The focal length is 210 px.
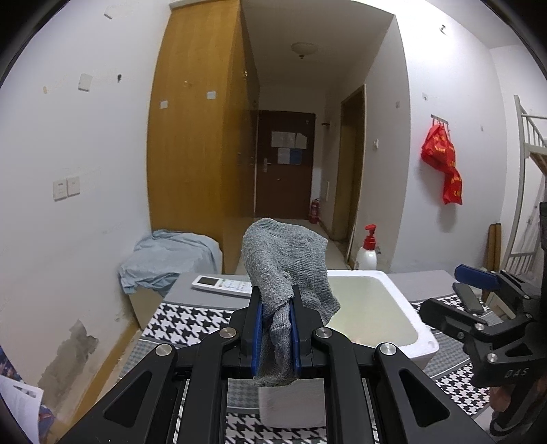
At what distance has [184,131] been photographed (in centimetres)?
120.8

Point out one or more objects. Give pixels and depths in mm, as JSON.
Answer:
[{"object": "white remote", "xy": [222, 285], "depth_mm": 511}, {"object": "grey sock", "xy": [283, 259], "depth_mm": 133}, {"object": "box", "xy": [392, 290], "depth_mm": 247}]

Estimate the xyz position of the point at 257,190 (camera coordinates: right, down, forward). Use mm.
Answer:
(-337, -893, 3897)

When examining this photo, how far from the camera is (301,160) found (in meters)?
3.71

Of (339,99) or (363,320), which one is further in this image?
(339,99)

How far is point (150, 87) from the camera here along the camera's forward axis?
104.5cm

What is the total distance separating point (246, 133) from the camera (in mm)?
2256

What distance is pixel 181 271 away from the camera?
41.08 inches

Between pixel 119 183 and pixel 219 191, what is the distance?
68.4 cm

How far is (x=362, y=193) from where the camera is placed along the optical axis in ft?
6.61

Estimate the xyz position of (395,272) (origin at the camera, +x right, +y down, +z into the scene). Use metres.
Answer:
(0.952, 0.275, 1.464)

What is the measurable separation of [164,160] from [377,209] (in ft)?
5.80

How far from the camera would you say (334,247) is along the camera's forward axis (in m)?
2.85

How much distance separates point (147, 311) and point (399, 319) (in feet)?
4.34

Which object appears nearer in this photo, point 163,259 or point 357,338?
point 357,338

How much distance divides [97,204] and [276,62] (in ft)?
9.42

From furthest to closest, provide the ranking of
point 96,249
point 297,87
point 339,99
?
point 297,87 → point 339,99 → point 96,249

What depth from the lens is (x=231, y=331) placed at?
3.16 inches
